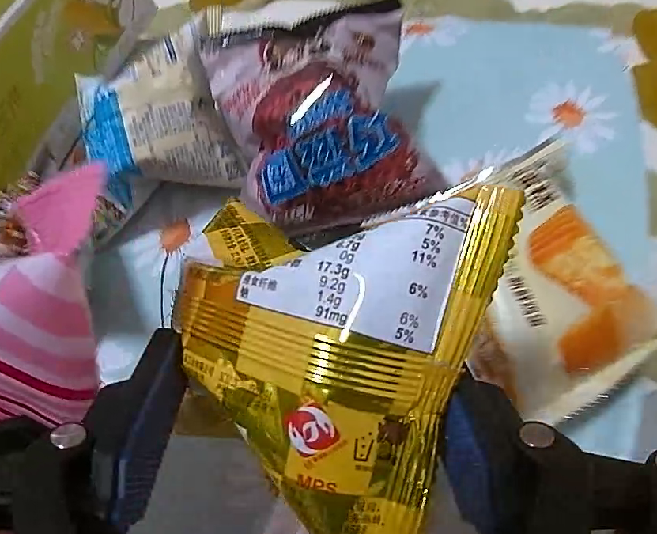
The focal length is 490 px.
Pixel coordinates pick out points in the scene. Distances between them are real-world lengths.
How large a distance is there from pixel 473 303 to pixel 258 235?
66mm

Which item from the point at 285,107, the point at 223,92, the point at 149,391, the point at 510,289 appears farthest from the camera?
the point at 223,92

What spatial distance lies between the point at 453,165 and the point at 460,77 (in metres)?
0.070

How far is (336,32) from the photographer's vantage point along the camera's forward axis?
8.75 inches

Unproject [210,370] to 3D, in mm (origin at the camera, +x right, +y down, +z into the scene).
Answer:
(-28, 25, 113)

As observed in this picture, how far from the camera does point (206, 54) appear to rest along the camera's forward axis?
24.5 cm

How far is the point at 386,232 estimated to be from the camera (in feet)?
0.332

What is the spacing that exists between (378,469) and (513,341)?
79 mm

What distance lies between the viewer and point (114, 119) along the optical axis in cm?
23.1

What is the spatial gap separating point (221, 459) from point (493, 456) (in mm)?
167

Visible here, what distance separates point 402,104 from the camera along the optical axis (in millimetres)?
280

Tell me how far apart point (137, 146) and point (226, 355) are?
0.545 ft

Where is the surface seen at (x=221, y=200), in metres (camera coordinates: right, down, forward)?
(-0.063, -0.039, 0.282)

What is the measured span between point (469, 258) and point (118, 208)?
0.747ft

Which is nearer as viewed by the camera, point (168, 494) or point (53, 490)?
point (53, 490)

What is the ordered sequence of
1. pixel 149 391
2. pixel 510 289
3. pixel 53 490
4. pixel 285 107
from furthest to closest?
pixel 285 107 > pixel 510 289 > pixel 149 391 > pixel 53 490

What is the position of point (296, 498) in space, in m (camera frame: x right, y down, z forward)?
(-0.007, 0.055, 0.106)

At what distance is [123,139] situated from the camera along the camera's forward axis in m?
0.233

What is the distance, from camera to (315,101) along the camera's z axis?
20.5cm

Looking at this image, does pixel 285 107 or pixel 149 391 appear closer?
pixel 149 391

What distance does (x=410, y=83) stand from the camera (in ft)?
0.938

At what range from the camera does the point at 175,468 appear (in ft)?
0.714

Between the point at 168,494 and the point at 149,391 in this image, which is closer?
the point at 149,391
